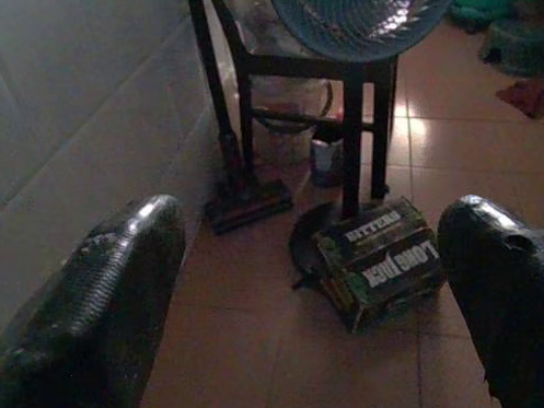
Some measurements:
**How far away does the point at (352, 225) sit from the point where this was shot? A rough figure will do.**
0.86 meters

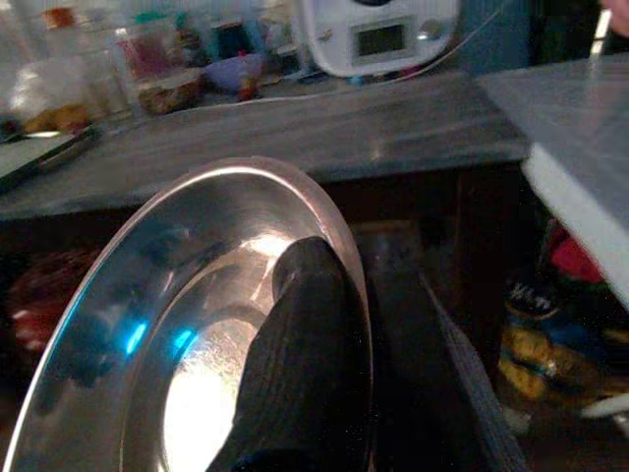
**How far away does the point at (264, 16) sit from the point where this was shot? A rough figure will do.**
0.90 meters

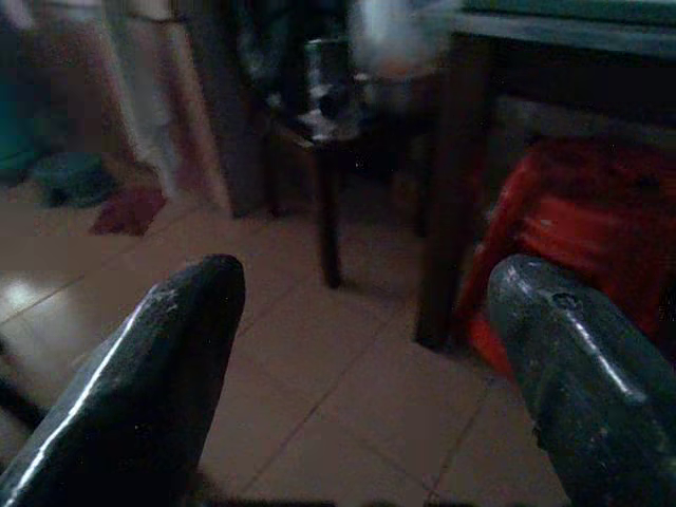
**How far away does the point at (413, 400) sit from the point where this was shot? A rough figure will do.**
0.86 meters

